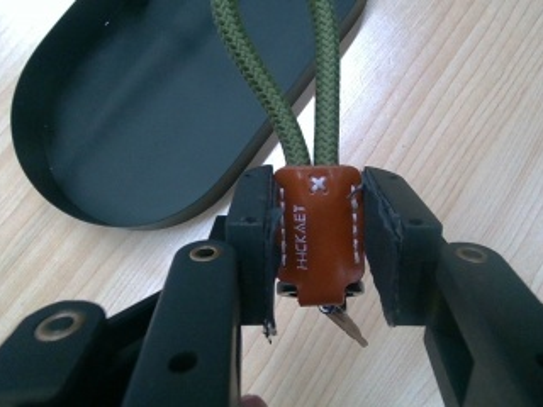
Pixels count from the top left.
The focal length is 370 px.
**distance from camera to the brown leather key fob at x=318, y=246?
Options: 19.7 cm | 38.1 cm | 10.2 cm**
10.2 cm

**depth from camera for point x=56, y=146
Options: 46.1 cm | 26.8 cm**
26.8 cm

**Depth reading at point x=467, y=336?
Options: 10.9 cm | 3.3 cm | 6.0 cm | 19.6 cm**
6.0 cm

